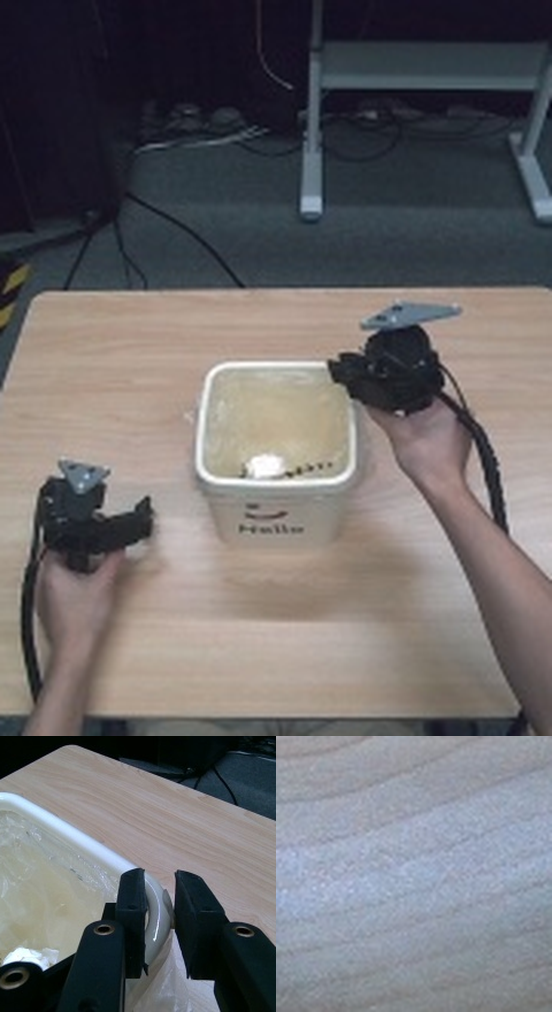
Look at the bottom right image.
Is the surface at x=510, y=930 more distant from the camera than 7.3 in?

No

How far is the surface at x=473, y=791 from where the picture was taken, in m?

~0.117 m

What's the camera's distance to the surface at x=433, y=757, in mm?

~119 mm

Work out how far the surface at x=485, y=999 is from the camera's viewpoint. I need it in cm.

~10.3 cm

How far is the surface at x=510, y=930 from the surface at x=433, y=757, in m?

~0.036 m

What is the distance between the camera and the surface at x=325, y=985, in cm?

~10.2 cm

